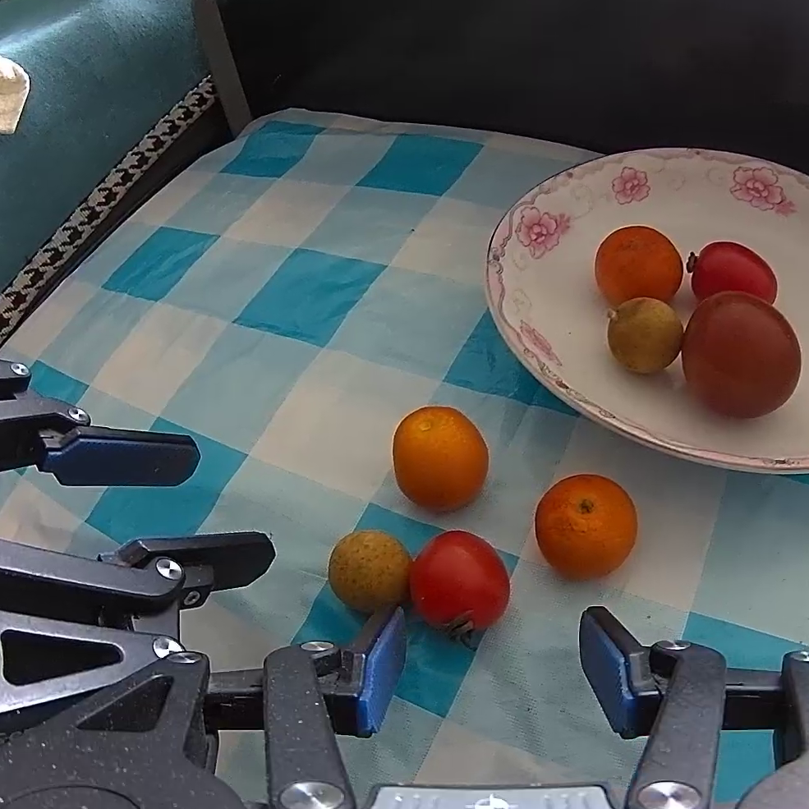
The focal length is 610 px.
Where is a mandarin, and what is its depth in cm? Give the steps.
Pixel: (439, 450)
Endpoints: (440, 406), (440, 511)
Size in the image = 511 − 406 = 105 px
Physical size ≈ 3.3 cm
Depth = focal length × physical size ÷ size in the image = 610 × 3.3 ÷ 105 = 19.2 cm
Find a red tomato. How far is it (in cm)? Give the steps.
Pixel: (457, 576)
Endpoints: (423, 549), (495, 621)
Size in the image = √((495 − 423)² + (621 − 549)²) = 102 px
Physical size ≈ 2.9 cm
Depth = focal length × physical size ÷ size in the image = 610 × 2.9 ÷ 102 = 17.3 cm
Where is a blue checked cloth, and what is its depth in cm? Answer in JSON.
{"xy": [293, 294], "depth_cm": 26.5}
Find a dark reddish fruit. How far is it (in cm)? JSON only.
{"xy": [740, 350], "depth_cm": 17.6}
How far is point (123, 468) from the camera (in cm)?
16.3
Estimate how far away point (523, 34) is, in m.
0.262
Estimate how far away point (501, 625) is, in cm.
17.8
